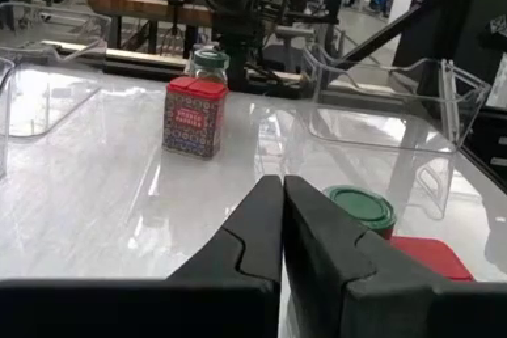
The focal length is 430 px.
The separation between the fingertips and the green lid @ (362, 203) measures one hundred forty-seven millimetres.
